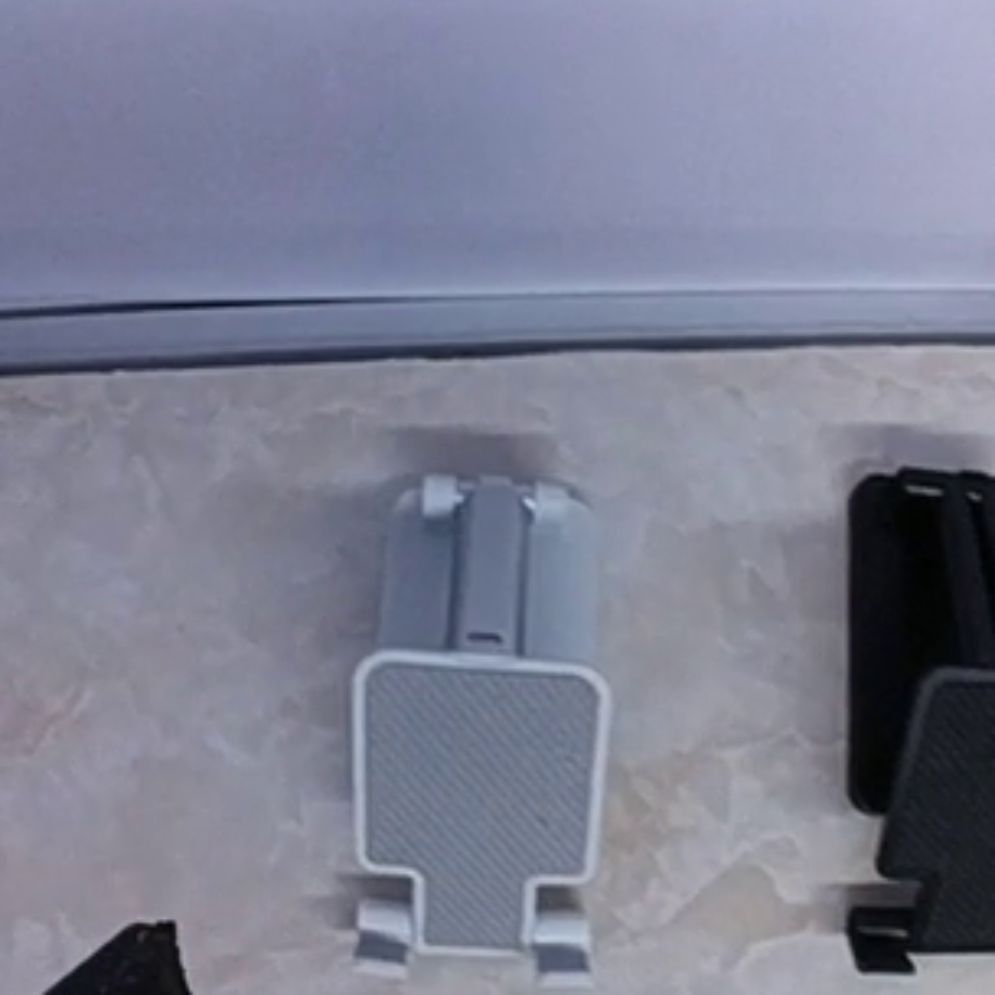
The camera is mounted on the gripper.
Grasp planning: width of the pale grey phone stand at pixel <481, 696>, in m? 0.064 m
depth from camera for the black holder at pixel <980, 755>
Answer in m. 0.303 m
